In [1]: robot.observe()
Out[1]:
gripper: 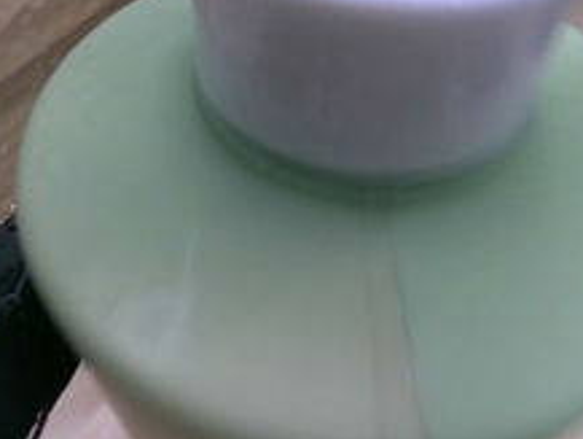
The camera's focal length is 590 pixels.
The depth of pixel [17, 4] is thirteen inches.
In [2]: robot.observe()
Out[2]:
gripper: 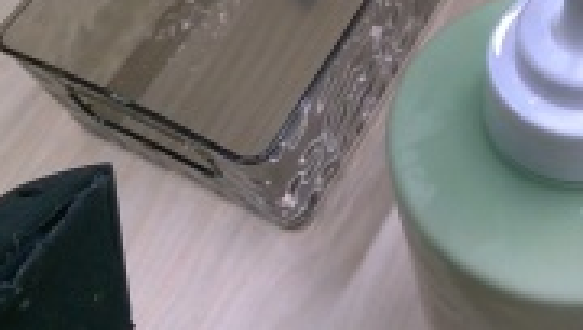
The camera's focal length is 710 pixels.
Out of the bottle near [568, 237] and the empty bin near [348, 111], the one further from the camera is the empty bin.
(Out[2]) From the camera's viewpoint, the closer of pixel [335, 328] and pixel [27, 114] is pixel [335, 328].
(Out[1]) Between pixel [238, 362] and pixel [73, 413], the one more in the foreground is pixel [238, 362].
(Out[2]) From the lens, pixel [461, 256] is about five inches away.
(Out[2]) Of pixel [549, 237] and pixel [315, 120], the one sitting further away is pixel [315, 120].
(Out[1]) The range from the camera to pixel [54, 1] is fourteen inches.
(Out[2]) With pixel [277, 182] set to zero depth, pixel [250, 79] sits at four inches.
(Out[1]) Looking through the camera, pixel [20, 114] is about thirteen inches away.
